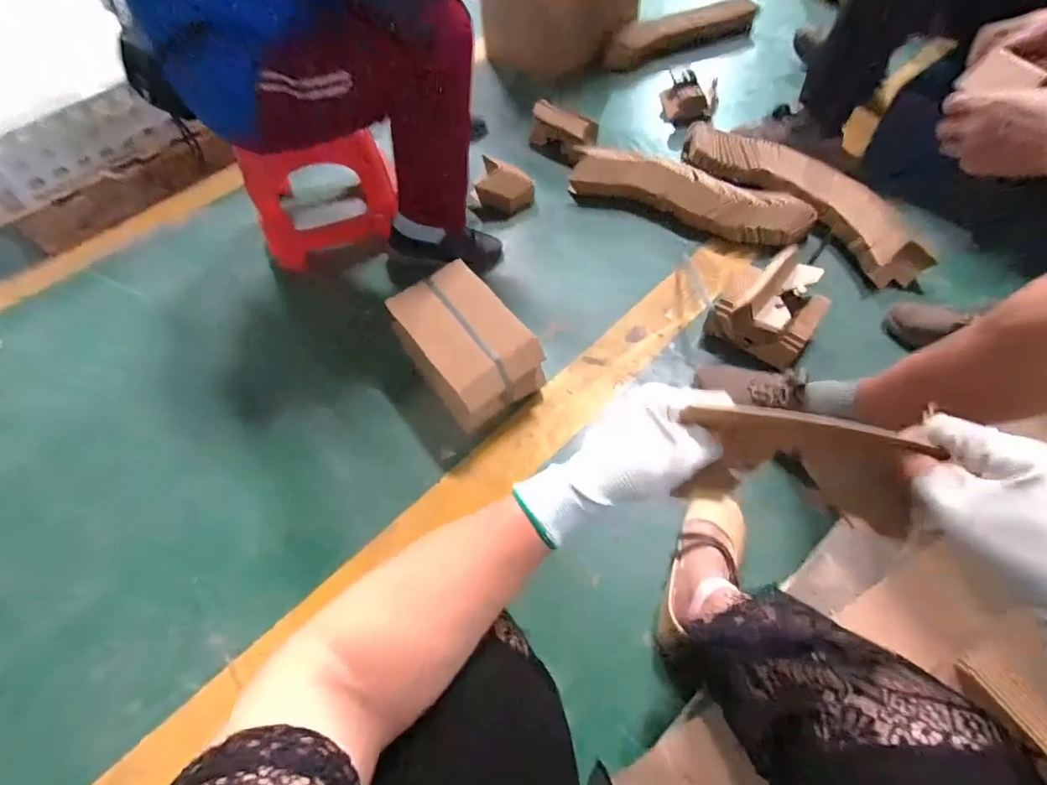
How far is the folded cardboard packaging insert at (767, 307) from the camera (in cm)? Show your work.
Opposite edges: (799, 246), (740, 351)
True size ≈ 22.0 cm
Size in pixels = √((799 - 740)² + (351 - 246)²) = 120 px
Focal length ≈ 490 px
Depth = focal length · true size / size in pixels = 490 · 22.0 / 120 = 89.8 cm
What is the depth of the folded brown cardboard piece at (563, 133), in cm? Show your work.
Opposite edges: (532, 116), (596, 142)
True size ≈ 17.7 cm
Size in pixels = √((596 - 532)² + (142 - 116)²) = 69 px
Depth = focal length · true size / size in pixels = 490 · 17.7 / 69 = 125.7 cm
